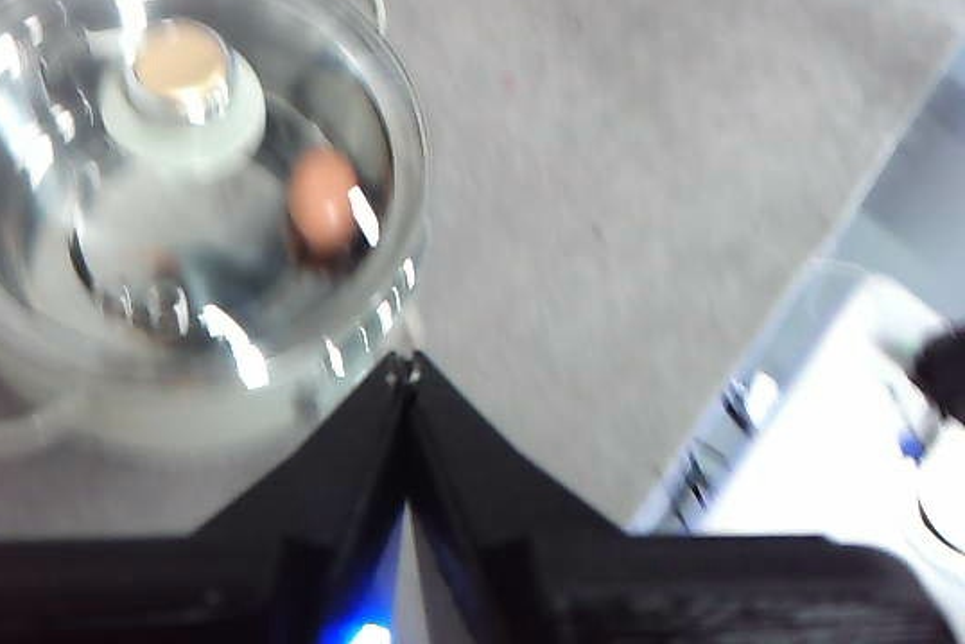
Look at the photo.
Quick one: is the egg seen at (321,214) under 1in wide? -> nope
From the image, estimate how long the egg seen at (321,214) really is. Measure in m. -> 0.067m
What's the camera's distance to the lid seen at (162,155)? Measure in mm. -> 351mm
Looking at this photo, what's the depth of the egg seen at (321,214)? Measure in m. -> 0.457m
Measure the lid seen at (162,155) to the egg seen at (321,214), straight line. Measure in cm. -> 12.3cm
